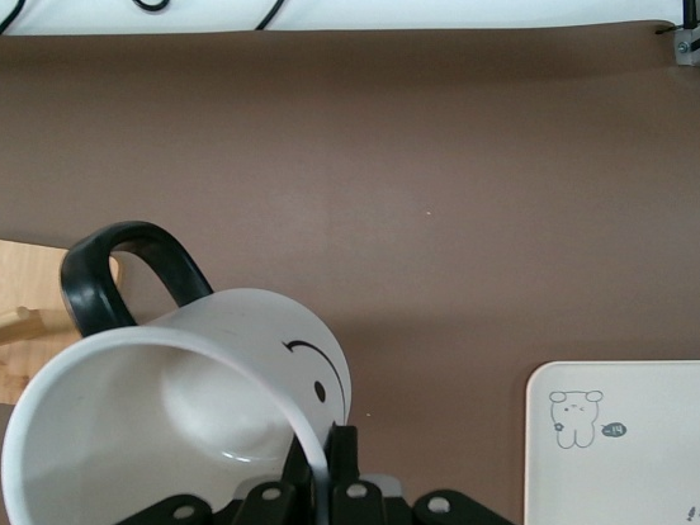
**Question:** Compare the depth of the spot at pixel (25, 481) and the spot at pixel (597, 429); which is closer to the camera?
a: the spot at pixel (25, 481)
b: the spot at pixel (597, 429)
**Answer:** a

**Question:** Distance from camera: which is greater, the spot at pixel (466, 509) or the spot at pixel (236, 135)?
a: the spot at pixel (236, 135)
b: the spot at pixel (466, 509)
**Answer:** a

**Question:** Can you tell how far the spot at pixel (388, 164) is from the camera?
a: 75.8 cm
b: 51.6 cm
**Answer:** b

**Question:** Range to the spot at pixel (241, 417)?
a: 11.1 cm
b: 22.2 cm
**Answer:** b

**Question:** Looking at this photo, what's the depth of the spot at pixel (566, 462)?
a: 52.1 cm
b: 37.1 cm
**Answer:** a

